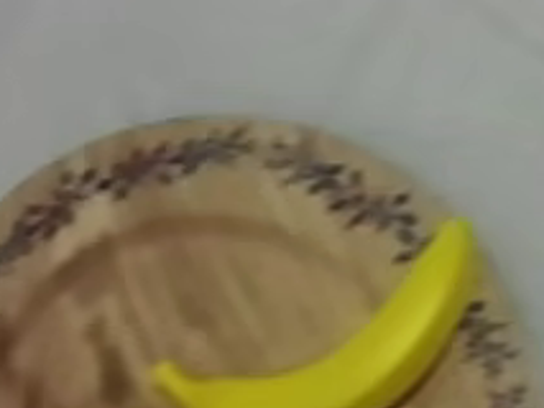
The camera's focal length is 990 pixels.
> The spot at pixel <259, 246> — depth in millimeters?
442 millimetres
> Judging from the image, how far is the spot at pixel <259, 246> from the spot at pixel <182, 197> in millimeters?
45 millimetres
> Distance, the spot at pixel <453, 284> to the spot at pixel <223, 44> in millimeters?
173 millimetres
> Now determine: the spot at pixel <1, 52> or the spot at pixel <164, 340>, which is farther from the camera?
The spot at pixel <1, 52>
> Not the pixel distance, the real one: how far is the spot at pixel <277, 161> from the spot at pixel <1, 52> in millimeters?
175 millimetres
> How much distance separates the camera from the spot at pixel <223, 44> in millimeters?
490 millimetres
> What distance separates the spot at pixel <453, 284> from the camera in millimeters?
407 millimetres
